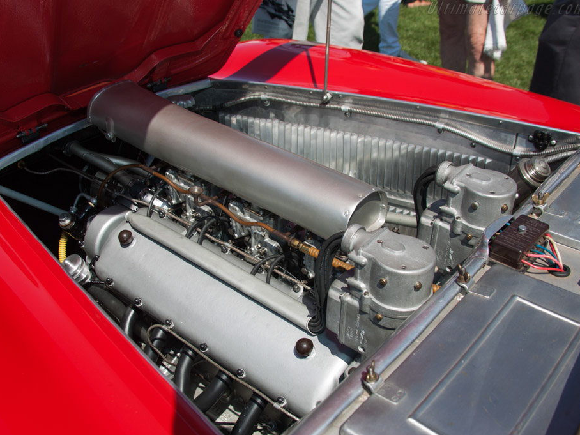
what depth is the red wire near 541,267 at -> 108 cm
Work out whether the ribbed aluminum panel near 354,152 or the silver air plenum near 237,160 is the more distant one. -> The ribbed aluminum panel
